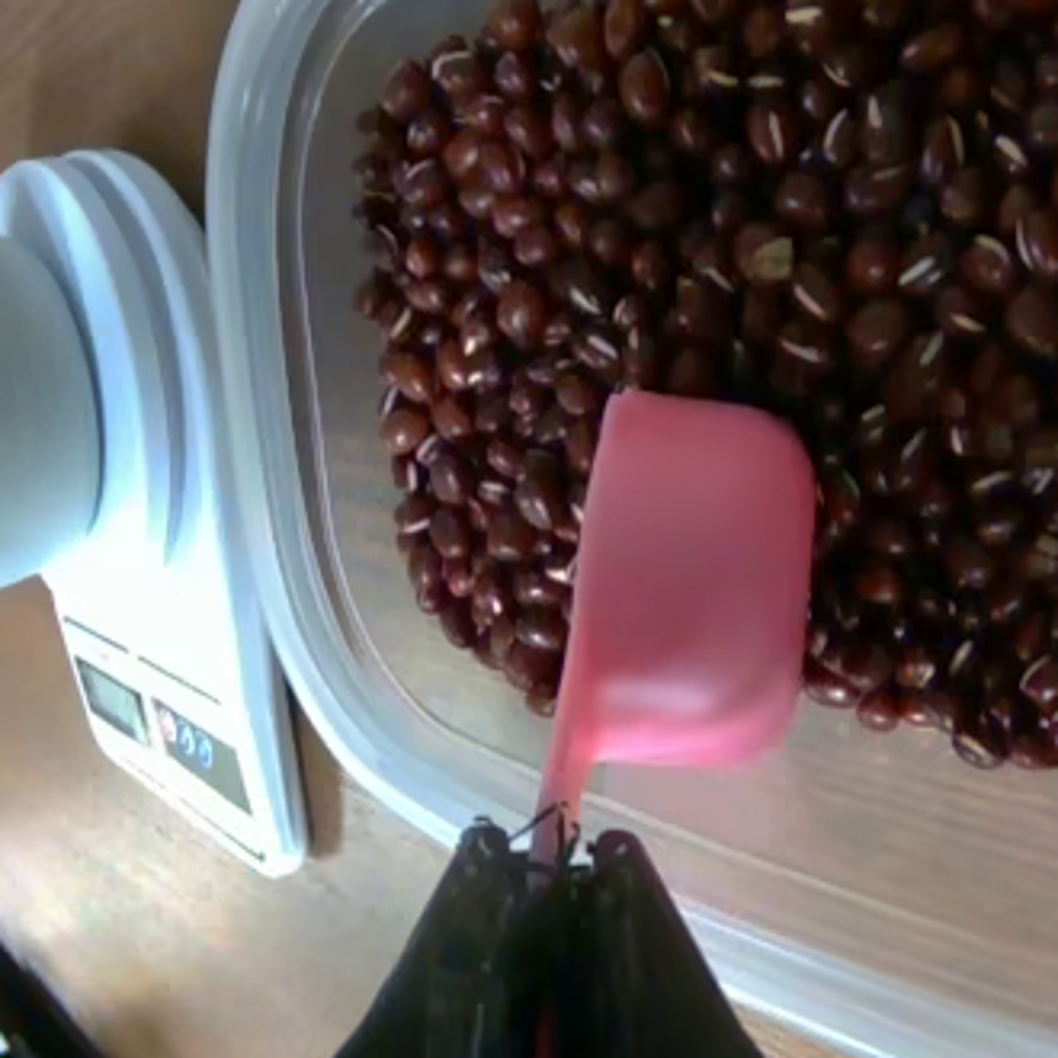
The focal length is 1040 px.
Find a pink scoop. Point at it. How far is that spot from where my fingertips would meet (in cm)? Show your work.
Where the fingertips would meet: pixel (569, 884), depth ~ 9.5 cm
Pink scoop: pixel (697, 533), depth ~ 11.8 cm
Forward = object depth - fingertip depth = 11.8 - 9.5 = 2.3 cm
Right of the fingertips ~ 1.4 cm
Down from the fingertips ~ -3.1 cm
Distance = sqrt(forward**2 + right**2 + down**2) = sqrt(2.3**2 + 1.4**2 + (-3.1)**2) = 4.1 cm
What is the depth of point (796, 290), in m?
0.121
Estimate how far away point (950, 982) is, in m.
0.170
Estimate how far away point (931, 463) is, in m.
0.117
